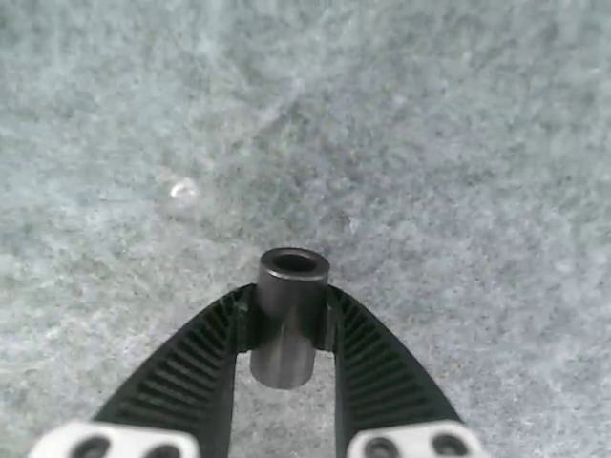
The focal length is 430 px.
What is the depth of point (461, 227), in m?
0.127
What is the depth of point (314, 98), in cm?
11.5
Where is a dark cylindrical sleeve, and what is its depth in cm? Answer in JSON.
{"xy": [288, 325], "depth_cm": 11.2}
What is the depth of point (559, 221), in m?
0.126
